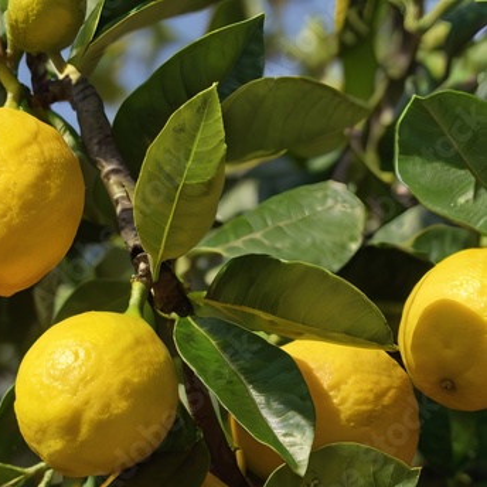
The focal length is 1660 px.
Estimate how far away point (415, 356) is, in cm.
66.3
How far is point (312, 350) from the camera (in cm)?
67.9
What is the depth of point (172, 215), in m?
0.621
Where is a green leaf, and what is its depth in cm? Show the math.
Pixel: (295, 302)
Edge pixels: (213, 282), (390, 327)
Apparent size = sqrt((390 - 213)^2 + (327 - 282)^2) = 183 px
Physical size ≈ 6.9 cm
Depth = focal length * physical size / apparent size = 1660 * 6.9 / 183 = 62.6 cm
